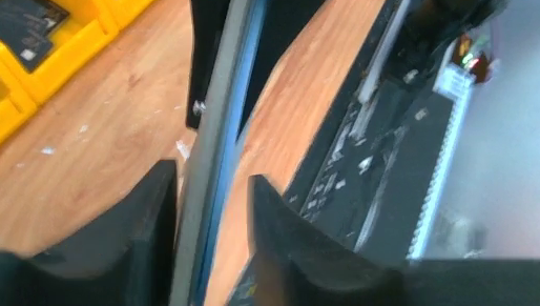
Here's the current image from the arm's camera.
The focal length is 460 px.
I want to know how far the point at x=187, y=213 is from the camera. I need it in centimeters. about 9.7 centimeters
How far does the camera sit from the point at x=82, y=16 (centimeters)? about 46.3 centimeters
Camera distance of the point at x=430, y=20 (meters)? about 0.587 meters
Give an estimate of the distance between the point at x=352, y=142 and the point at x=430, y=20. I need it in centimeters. about 19.3 centimeters
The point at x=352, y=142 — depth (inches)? about 21.3 inches
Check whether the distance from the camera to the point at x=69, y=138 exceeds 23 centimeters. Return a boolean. true
